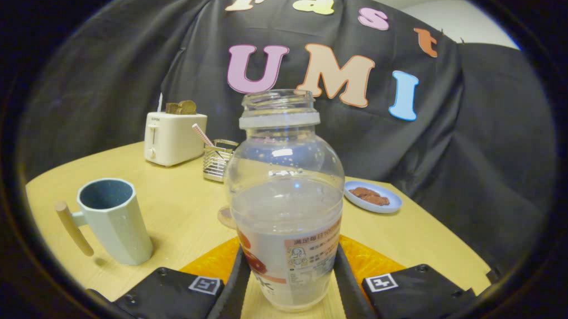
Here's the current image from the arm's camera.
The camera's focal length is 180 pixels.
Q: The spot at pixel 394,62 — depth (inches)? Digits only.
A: 26.8
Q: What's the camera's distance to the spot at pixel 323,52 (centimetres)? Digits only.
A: 70.6
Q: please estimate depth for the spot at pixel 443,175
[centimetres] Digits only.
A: 69.8
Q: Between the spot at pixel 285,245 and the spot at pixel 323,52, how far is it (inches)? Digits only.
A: 35.5
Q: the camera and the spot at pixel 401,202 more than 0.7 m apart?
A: No.
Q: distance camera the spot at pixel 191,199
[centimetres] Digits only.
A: 31.9
